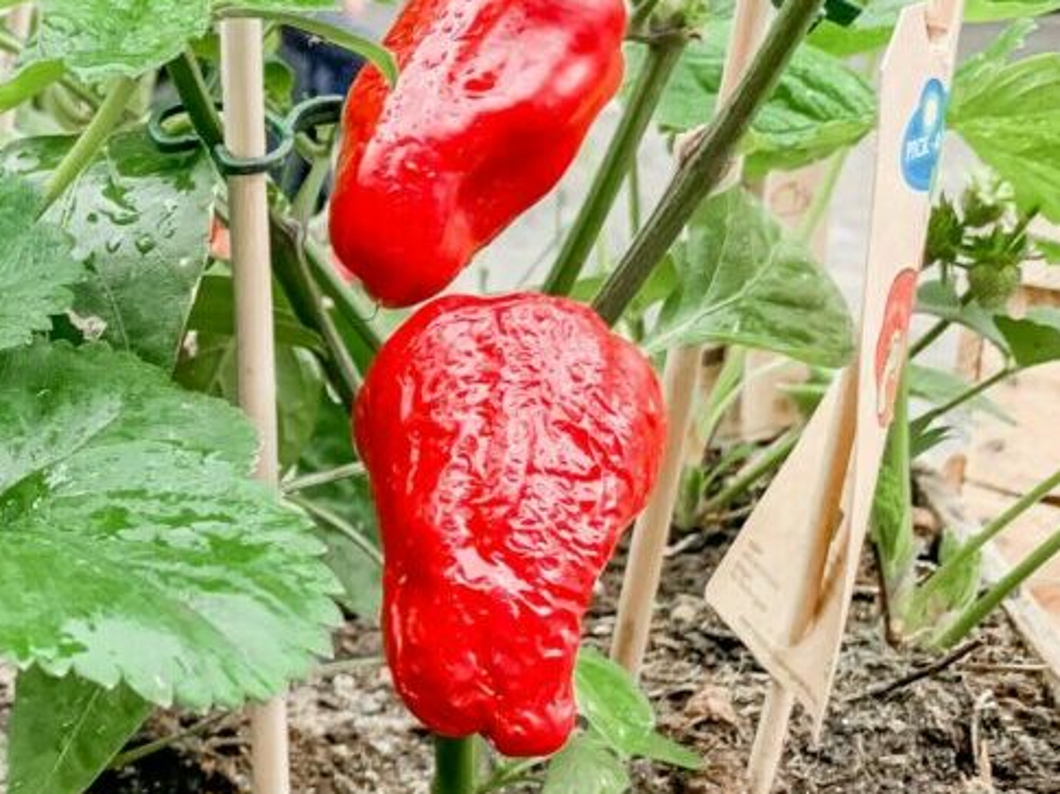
2 centimeters of clearance, enough for the red chili pepper located at (503,504)?
A: Yes
B: No
Answer: B: No
Depth to the wooden stake located at (254,313), please.
A: 49.0 centimeters
B: 77.8 centimeters
Answer: A: 49.0 centimeters
Length of the red chili pepper located at (503,504) (longest side)?
A: 5.1 centimeters
B: 7.4 centimeters
Answer: B: 7.4 centimeters
Next: the green leaf located at (125,543) or the wooden plant label located at (857,405), which is closer to the camera?
A: the wooden plant label
B: the green leaf
Answer: B: the green leaf
